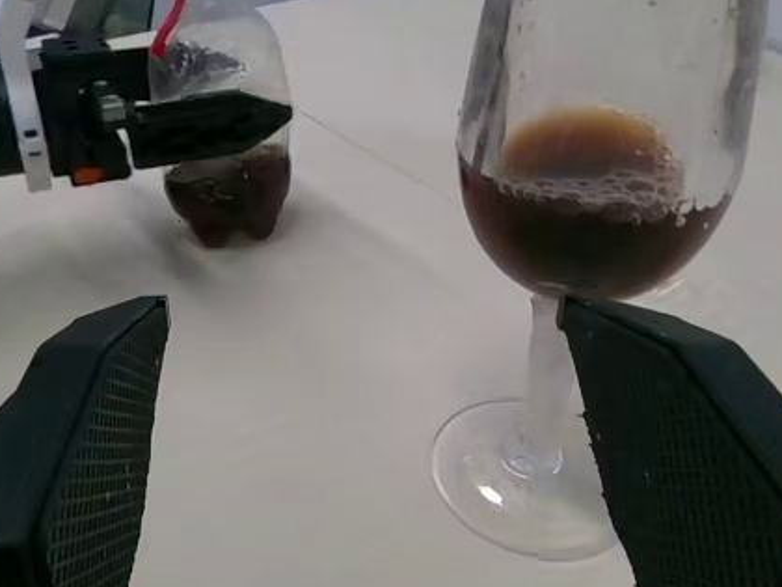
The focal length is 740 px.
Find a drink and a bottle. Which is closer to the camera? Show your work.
Drink: pixel (583, 211), depth: about 16.8 cm
Bottle: pixel (215, 43), depth: about 34.1 cm
Depths: 16.8 < 34.1
Answer: drink
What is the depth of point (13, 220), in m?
0.417
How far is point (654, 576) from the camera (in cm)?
7.8
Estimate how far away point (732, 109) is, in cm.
16.4
